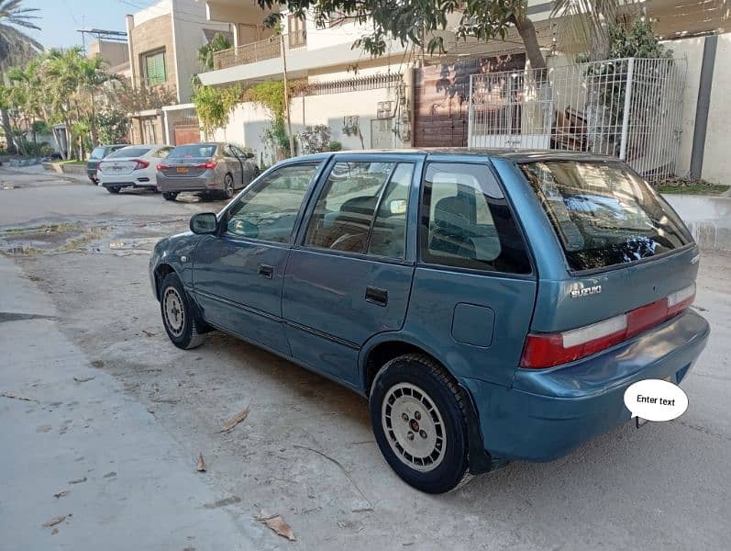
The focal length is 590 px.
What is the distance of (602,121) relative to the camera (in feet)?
29.8

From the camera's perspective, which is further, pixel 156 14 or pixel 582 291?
pixel 156 14

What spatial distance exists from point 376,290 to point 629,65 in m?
7.35

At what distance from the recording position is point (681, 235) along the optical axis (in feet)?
10.8

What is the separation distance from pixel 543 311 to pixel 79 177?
27928mm

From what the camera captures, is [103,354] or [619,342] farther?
[103,354]

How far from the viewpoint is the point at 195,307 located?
4.65 metres

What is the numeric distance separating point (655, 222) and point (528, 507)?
1661 mm

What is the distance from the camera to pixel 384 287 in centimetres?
299

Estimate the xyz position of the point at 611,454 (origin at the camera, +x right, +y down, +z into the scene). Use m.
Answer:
(1.37, 1.00, 3.28)

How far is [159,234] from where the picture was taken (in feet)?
36.0

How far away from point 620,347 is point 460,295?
0.80m

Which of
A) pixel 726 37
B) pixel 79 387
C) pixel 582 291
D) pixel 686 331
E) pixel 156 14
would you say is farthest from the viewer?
pixel 156 14

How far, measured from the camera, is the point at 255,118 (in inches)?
834

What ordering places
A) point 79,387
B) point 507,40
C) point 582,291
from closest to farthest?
point 582,291 < point 79,387 < point 507,40

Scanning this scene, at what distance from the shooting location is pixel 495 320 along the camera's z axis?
8.28 feet

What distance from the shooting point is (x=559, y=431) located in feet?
8.11

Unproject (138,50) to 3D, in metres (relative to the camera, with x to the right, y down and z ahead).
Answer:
(-13.08, -12.95, 33.94)

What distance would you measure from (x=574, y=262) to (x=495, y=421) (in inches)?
30.4

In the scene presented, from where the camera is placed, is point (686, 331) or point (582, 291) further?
point (686, 331)

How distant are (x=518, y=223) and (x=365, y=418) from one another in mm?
1799

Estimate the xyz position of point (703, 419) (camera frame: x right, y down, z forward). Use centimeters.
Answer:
(210, 89, 365)

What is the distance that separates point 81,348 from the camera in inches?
197
